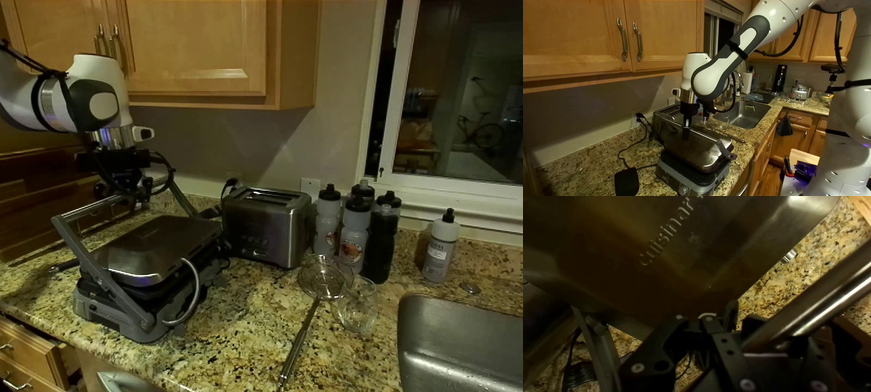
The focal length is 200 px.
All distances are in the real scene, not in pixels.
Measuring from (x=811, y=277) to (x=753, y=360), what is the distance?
363mm

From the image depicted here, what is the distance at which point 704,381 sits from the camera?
8.0cm

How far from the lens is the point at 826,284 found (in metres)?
0.094

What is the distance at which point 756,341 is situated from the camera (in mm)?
105

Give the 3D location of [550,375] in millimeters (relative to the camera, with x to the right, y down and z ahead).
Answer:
(-340, 188, 460)

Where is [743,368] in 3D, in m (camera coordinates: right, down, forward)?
(0.017, 0.028, 0.076)

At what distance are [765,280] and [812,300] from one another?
12.27 inches

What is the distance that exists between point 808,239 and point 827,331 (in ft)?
0.990

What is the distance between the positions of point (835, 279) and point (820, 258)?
0.332 metres

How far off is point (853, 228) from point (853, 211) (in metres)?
0.029

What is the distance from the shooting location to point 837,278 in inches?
3.60

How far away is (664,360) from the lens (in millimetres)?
94

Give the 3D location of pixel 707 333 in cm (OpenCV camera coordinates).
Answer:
(0.5, 2.2, 11.1)

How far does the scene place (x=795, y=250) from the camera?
35.8 cm

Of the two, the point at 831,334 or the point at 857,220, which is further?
the point at 857,220

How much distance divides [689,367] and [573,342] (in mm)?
287

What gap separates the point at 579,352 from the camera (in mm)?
497

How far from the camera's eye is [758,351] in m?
0.103

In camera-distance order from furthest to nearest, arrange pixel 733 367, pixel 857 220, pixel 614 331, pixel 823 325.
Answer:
pixel 614 331 > pixel 857 220 > pixel 823 325 > pixel 733 367

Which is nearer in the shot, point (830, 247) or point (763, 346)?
point (763, 346)

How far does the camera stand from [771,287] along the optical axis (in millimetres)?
403

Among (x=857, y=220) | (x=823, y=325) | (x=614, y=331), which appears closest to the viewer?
(x=823, y=325)

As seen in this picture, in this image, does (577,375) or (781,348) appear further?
(577,375)
